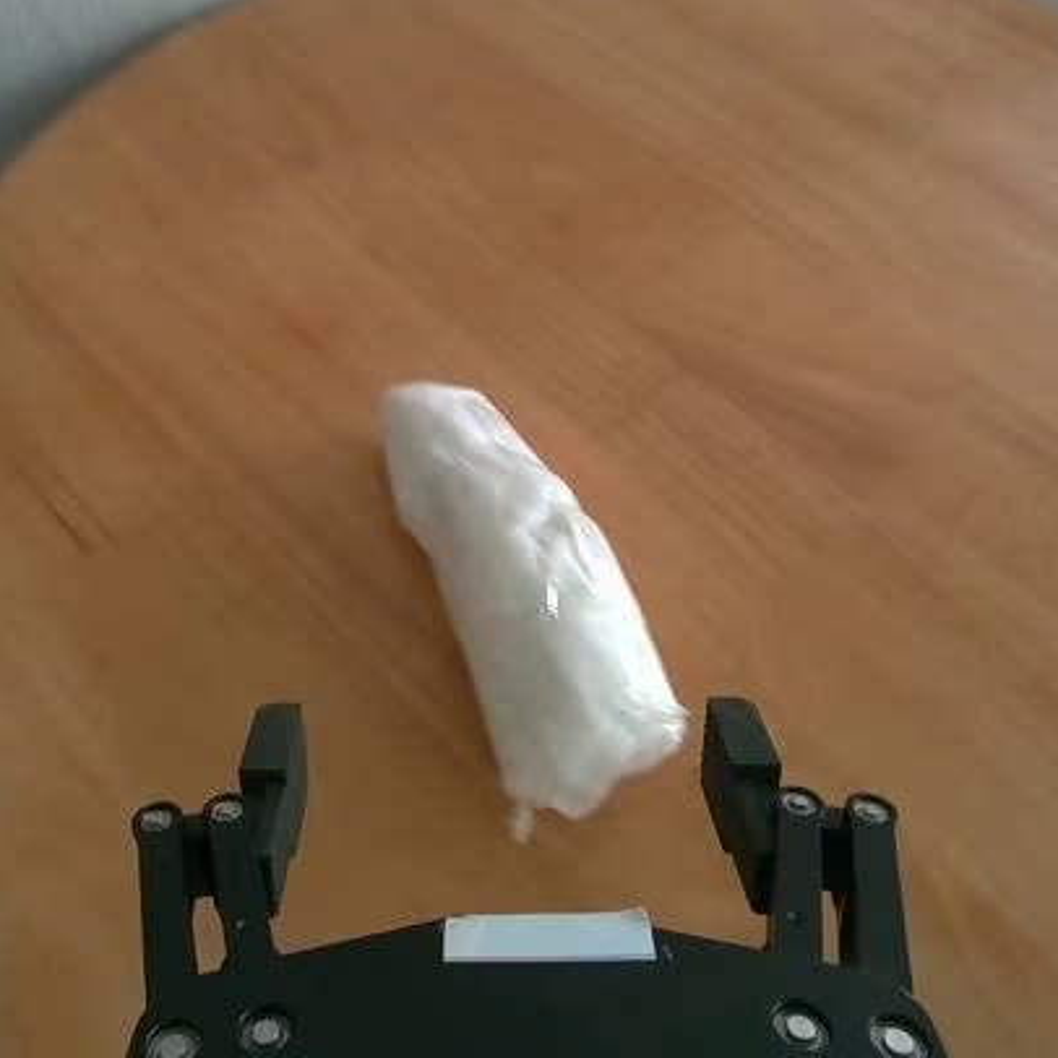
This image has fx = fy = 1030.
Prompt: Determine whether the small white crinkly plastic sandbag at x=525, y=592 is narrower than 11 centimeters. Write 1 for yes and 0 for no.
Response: 1

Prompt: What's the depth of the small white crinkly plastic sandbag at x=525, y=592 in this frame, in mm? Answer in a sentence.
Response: In this image, the depth of the small white crinkly plastic sandbag at x=525, y=592 is roughly 257 millimeters.

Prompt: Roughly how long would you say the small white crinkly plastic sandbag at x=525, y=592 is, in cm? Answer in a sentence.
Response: The span of the small white crinkly plastic sandbag at x=525, y=592 along its longest direction is 12.6 centimeters.

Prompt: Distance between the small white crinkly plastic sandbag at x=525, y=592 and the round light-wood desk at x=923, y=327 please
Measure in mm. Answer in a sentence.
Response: The distance of the small white crinkly plastic sandbag at x=525, y=592 from the round light-wood desk at x=923, y=327 is about 208 millimeters.

